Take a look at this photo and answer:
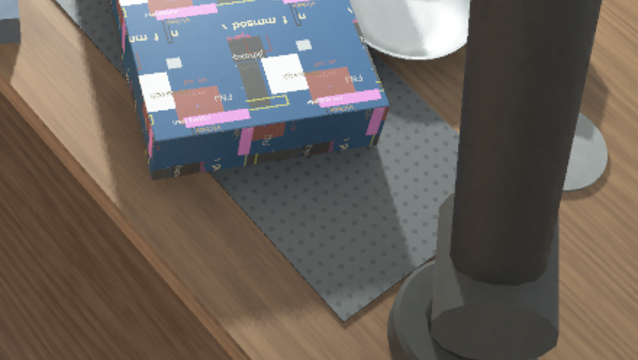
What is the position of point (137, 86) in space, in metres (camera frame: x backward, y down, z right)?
(-1.026, -0.078, -0.152)

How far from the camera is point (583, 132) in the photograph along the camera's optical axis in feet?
3.677

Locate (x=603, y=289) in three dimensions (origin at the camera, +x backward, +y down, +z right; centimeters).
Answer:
(-104.1, 8.9, 23.4)

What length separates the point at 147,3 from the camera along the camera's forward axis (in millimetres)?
1051

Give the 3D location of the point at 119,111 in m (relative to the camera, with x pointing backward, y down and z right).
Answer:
(-1.062, -0.060, -0.173)

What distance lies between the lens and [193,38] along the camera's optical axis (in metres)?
1.038

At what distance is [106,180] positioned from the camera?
40.26 inches

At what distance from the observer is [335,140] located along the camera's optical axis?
1.054m

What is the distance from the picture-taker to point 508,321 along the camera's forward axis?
0.858 meters

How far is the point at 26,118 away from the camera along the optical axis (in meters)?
1.067

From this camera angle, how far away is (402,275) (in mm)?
1015

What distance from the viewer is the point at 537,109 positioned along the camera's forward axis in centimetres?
68.5
